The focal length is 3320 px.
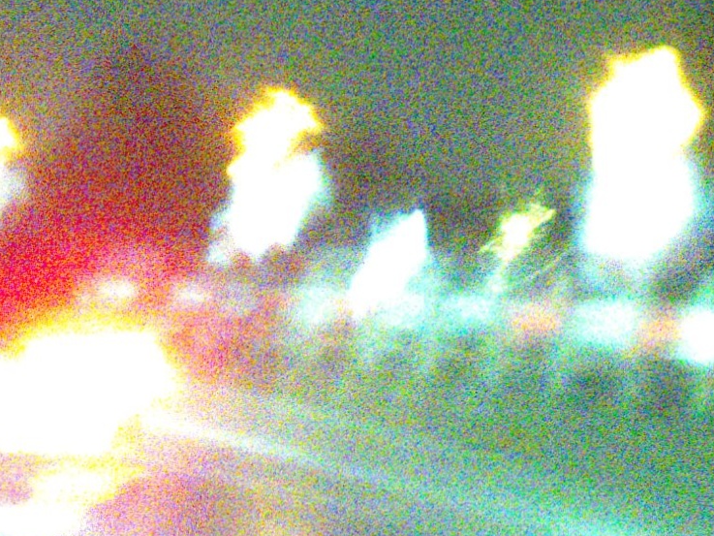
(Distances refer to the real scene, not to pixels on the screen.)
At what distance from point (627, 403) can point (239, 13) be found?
342 inches

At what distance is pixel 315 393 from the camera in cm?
3192

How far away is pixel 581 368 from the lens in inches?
984

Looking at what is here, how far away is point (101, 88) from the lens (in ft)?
129

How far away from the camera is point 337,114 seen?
32.0m

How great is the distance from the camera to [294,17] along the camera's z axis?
31.9 metres

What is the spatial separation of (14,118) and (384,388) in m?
8.84

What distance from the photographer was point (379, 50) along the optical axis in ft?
105

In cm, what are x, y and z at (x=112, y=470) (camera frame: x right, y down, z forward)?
(-81, 67, 1110)

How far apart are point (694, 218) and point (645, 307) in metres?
0.75

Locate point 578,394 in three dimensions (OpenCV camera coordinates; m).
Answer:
(1.72, 0.97, 25.66)

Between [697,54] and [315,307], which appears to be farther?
[315,307]

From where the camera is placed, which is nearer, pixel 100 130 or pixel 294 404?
pixel 294 404

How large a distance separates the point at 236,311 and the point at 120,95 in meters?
7.92

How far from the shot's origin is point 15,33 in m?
39.1

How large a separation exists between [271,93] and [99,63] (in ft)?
24.9

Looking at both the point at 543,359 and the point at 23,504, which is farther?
the point at 543,359

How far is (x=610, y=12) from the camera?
80.5 feet

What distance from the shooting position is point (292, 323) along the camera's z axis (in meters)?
30.3

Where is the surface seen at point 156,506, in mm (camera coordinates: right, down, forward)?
(-667, 787, 11062)

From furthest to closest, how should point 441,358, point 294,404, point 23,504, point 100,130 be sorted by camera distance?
point 100,130 → point 294,404 → point 441,358 → point 23,504

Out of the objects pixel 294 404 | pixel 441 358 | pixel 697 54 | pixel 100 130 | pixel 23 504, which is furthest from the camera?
pixel 100 130

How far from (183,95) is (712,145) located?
621 inches
